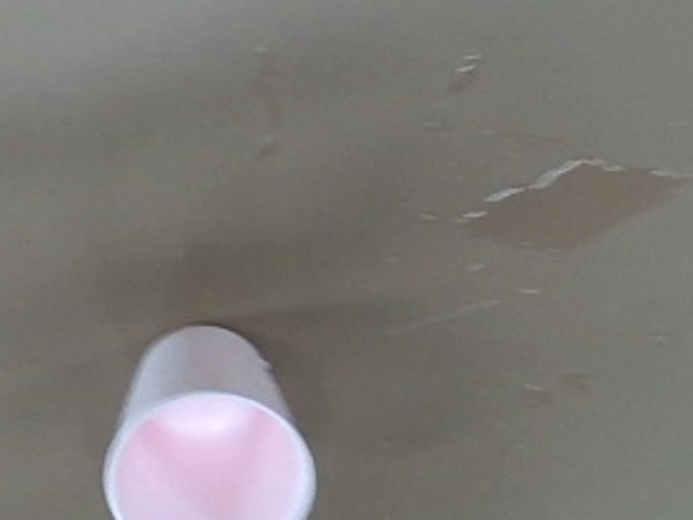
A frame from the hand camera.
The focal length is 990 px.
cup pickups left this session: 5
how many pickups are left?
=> 5 pickups
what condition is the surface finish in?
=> worn and chipped
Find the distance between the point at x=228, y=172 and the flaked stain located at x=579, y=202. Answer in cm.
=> roughly 15.1 cm
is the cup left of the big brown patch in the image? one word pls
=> yes
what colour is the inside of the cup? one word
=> pink
